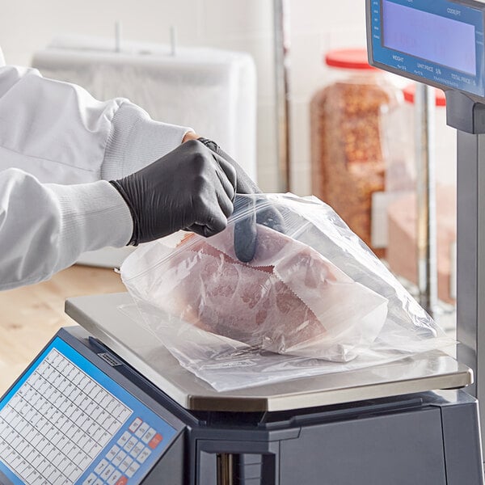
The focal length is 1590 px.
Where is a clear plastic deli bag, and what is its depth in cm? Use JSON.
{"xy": [276, 298], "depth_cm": 130.8}
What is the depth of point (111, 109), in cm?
155.8
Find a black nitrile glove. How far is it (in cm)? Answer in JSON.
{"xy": [248, 204], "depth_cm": 134.5}
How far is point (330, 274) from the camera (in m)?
1.300
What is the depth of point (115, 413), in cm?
129.5
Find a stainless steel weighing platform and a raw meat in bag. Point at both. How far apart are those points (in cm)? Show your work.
Stainless steel weighing platform: pixel (259, 396), depth ≈ 122.1 cm
Raw meat in bag: pixel (271, 297), depth ≈ 130.9 cm
Difference in the image plane ≈ 7.4 cm
Depth difference = 130.9 - 122.1 = 8.8 cm
Straight-line distance = √(difference in the image plane² + depth difference²) = √(7.4² + 8.8²) = 11.5 cm
